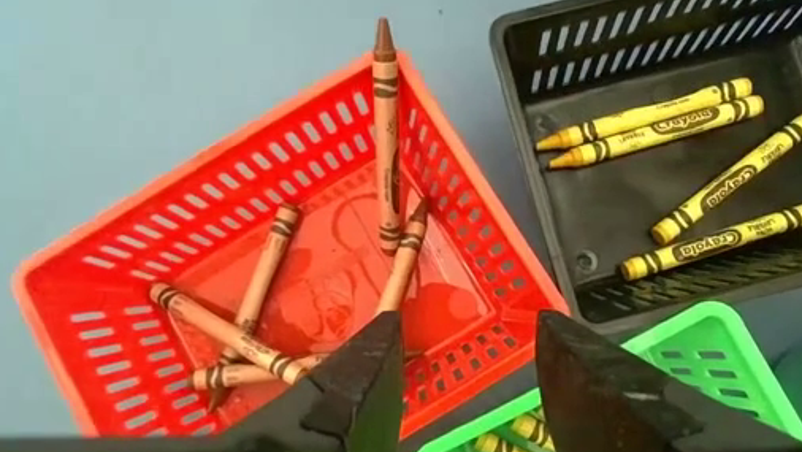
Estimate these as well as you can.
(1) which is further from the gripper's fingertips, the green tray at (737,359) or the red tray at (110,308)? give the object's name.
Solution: The red tray.
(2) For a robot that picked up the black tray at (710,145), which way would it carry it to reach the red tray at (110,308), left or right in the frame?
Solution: Left.
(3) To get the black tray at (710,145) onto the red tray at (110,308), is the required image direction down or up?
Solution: Down.
